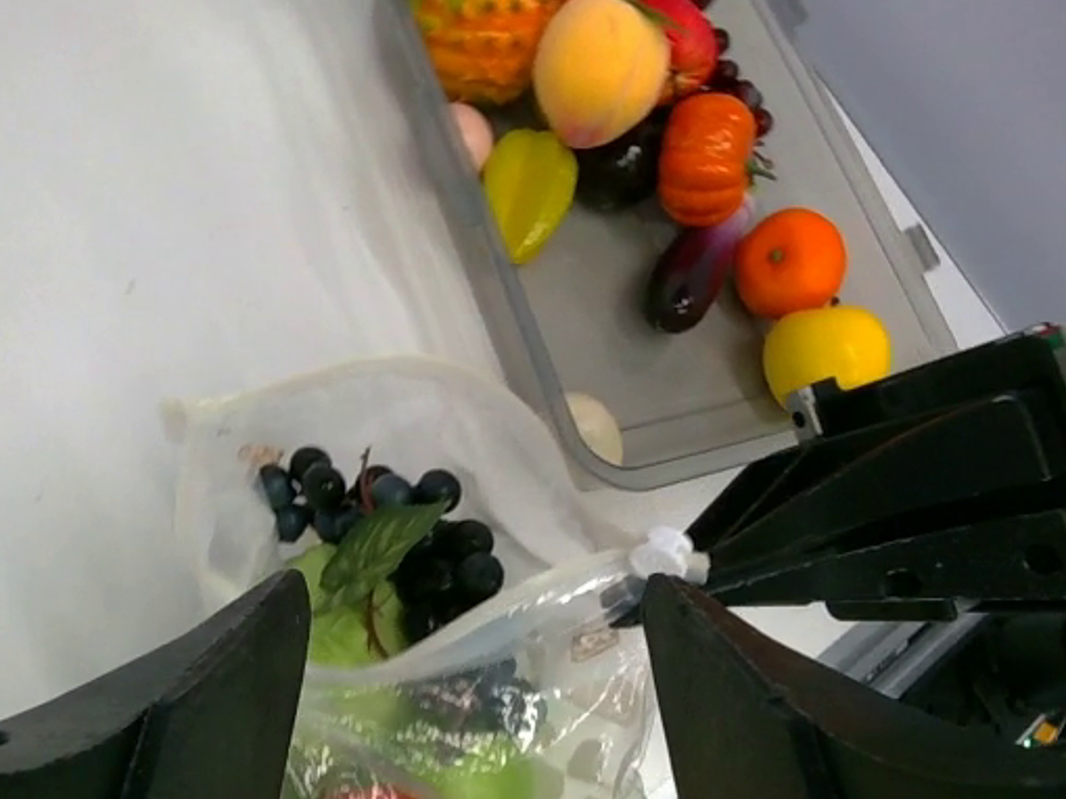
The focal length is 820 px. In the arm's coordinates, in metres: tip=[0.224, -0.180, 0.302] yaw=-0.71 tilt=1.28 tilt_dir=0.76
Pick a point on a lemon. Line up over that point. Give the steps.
Lemon: at (839, 344)
Going straight down, the gripper lands at: (352, 699)
Error right in the image ≈ 0.306 m
Error up in the image ≈ 0.248 m
Image right, in the arm's axes = (cos(yaw), sin(yaw)) = (cos(-0.71), sin(-0.71)) = (0.758, -0.652)
Image up, in the arm's axes = (-sin(yaw), cos(yaw)) = (0.652, 0.758)
Move = error right × image right + error up × image up = 0.306 × (0.758, -0.652) + 0.248 × (0.652, 0.758) = (0.394, -0.012) m
New position = tip + move = (0.224, -0.180) + (0.394, -0.012) = (0.618, -0.192) m
Length of the move = √(0.394² + (-0.012)²) = 0.394 m
Lined up to begin with (within 0.02 m)? 0.394 ≥ 0.02, so no
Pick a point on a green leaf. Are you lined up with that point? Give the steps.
Green leaf: at (389, 532)
Going straight down, the gripper lands at: (352, 699)
Error right in the image ≈ 0.008 m
Error up in the image ≈ 0.058 m
Image right, in the arm's axes = (cos(yaw), sin(yaw)) = (cos(-0.71), sin(-0.71)) = (0.758, -0.652)
Image up, in the arm's axes = (-sin(yaw), cos(yaw)) = (0.652, 0.758)
Move = error right × image right + error up × image up = 0.008 × (0.758, -0.652) + 0.058 × (0.652, 0.758) = (0.044, 0.039) m
New position = tip + move = (0.224, -0.180) + (0.044, 0.039) = (0.268, -0.141) m
Length of the move = √(0.044² + 0.039²) = 0.059 m
Lined up (within 0.02 m)? 0.059 ≥ 0.02, so no
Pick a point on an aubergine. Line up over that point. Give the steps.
Aubergine: at (686, 281)
Going straight down, the gripper lands at: (352, 699)
Error right in the image ≈ 0.213 m
Error up in the image ≈ 0.292 m
Image right, in the arm's axes = (cos(yaw), sin(yaw)) = (cos(-0.71), sin(-0.71)) = (0.758, -0.652)
Image up, in the arm's axes = (-sin(yaw), cos(yaw)) = (0.652, 0.758)
Move = error right × image right + error up × image up = 0.213 × (0.758, -0.652) + 0.292 × (0.652, 0.758) = (0.352, 0.082) m
New position = tip + move = (0.224, -0.180) + (0.352, 0.082) = (0.576, -0.098) m
Length of the move = √(0.352² + 0.082²) = 0.361 m
Lined up to begin with (within 0.02 m)? 0.361 ≥ 0.02, so no
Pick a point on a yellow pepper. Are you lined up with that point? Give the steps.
Yellow pepper: at (527, 168)
Going straight down, the gripper lands at: (352, 699)
Error right in the image ≈ 0.101 m
Error up in the image ≈ 0.348 m
Image right, in the arm's axes = (cos(yaw), sin(yaw)) = (cos(-0.71), sin(-0.71)) = (0.758, -0.652)
Image up, in the arm's axes = (-sin(yaw), cos(yaw)) = (0.652, 0.758)
Move = error right × image right + error up × image up = 0.101 × (0.758, -0.652) + 0.348 × (0.652, 0.758) = (0.303, 0.198) m
New position = tip + move = (0.224, -0.180) + (0.303, 0.198) = (0.527, 0.018) m
Length of the move = √(0.303² + 0.198²) = 0.362 m
Lined up (within 0.02 m)? 0.362 ≥ 0.02, so no
